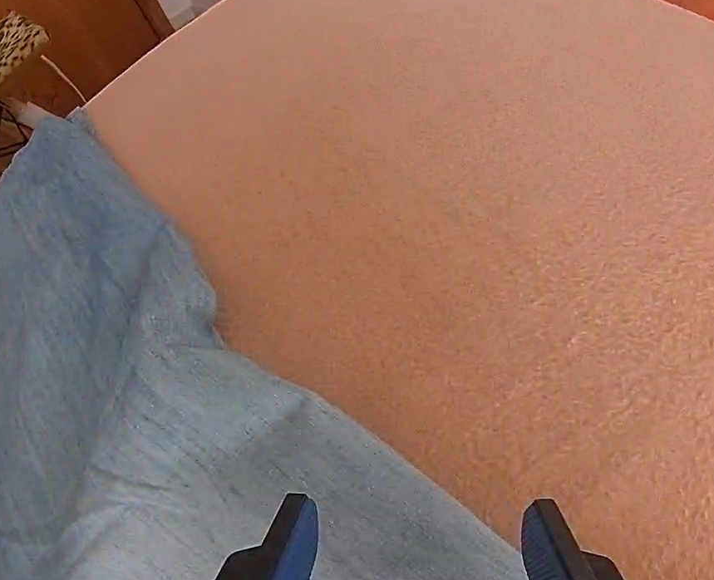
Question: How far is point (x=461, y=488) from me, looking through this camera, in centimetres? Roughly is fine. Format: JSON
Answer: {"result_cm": 15}

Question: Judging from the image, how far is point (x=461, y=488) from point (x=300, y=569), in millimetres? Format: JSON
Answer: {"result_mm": 76}

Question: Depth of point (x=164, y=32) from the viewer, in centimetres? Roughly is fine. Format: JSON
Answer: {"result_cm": 157}

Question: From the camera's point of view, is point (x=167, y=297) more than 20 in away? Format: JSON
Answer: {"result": false}

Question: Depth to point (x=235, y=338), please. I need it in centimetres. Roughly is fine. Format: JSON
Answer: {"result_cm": 22}

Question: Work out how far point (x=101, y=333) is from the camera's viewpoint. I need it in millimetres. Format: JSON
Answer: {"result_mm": 231}

